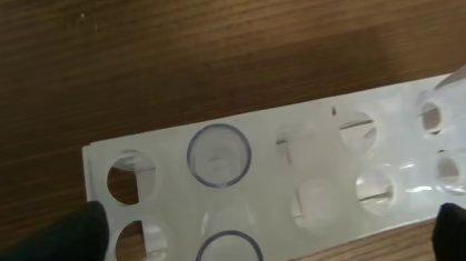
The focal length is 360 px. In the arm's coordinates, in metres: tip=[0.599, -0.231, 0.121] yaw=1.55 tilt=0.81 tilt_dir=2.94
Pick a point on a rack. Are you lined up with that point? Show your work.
Rack: pixel (309, 184)
Where the gripper would land, going straight down: (255, 221)
Offset right in the image: about 0.020 m
Offset up in the image: about 0.013 m
Image right, in the arm's axes = (cos(yaw), sin(yaw)) = (cos(1.55), sin(1.55)) = (0.021, 1.000)
Image up, in the arm's axes = (-sin(yaw), cos(yaw)) = (-1.000, 0.021)
Move = offset right * image right + offset up * image up = 0.020 * (0.021, 1.000) + 0.013 * (-1.000, 0.021) = (-0.013, 0.020) m
Goal = tip + move = (0.599, -0.231) + (-0.013, 0.020) = (0.586, -0.211) m
Distance to move = sqrt((-0.013)^2 + 0.020^2) = 0.024 m
Lined up (within 0.02 m)? 0.024 >= 0.02, so no
